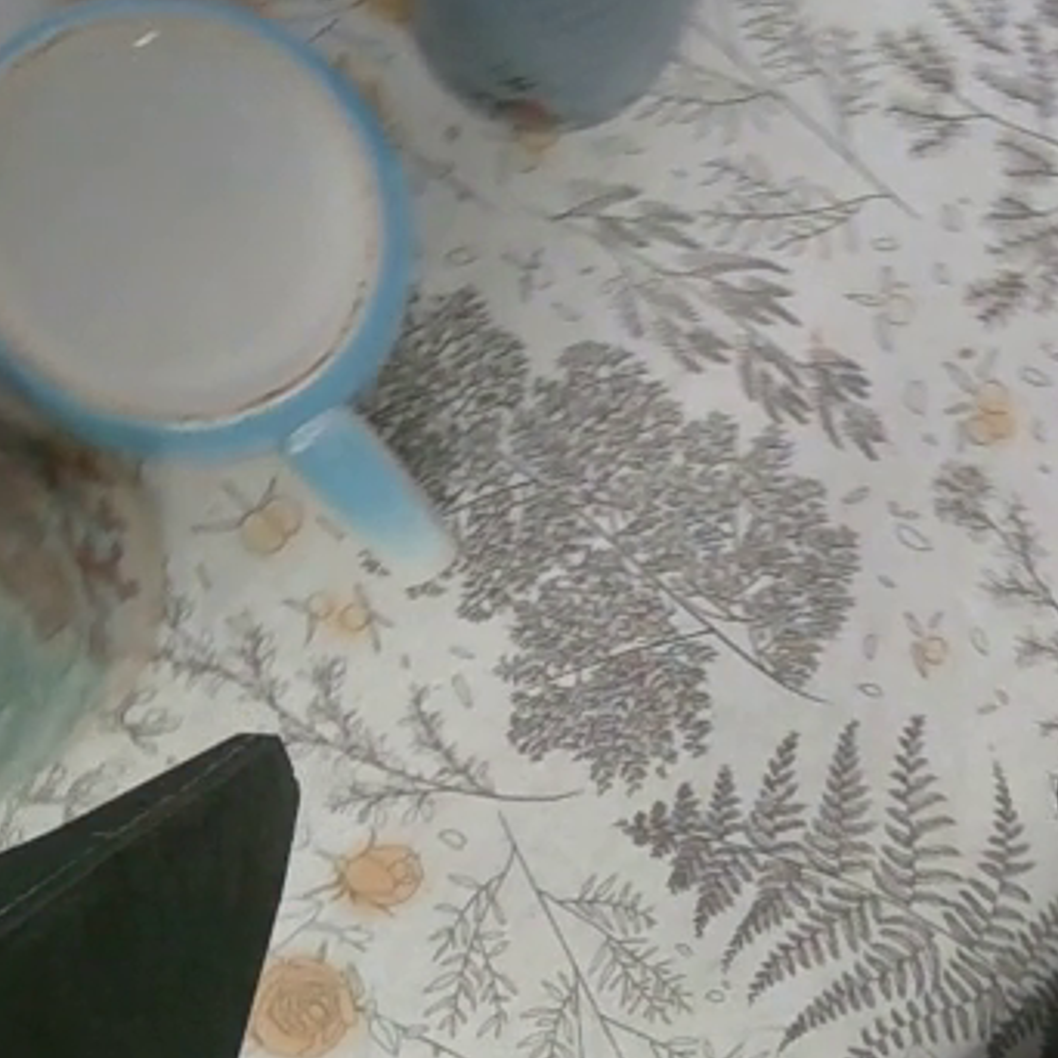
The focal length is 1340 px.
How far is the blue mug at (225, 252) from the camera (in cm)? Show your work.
Real size ≈ 7.8 cm
Endpoints: (148, 455), (305, 44)
Apparent size = √((305 - 148)² + (455 - 44)²) = 440 px
Distance = focal length × real size / apparent size = 1340 × 7.8 / 440 = 23.8 cm
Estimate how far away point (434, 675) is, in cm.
34.0
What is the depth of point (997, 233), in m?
0.367
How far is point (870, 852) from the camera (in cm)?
37.6
